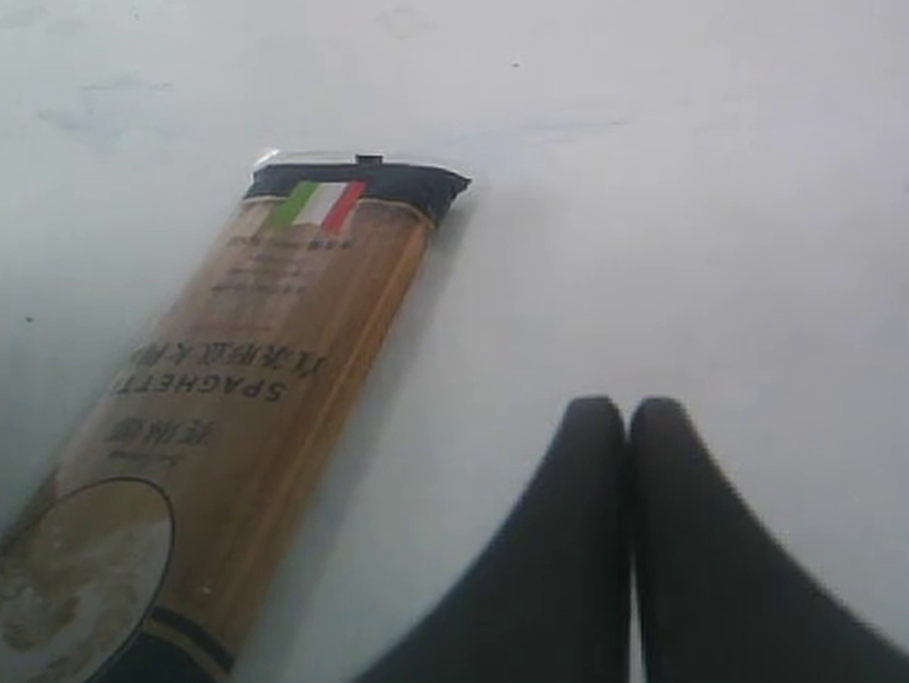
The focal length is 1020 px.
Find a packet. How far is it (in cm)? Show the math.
Location: (235, 395)
Edges: (96, 409), (301, 508)
Size in the image = √((301 - 96)² + (508 - 409)²) = 228 px
Real size ≈ 7.5 cm
Depth = focal length · real size / size in the image = 1020 · 7.5 / 228 = 33.6 cm
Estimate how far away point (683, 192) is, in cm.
44.8
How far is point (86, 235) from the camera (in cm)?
45.7
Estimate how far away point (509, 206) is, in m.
0.45
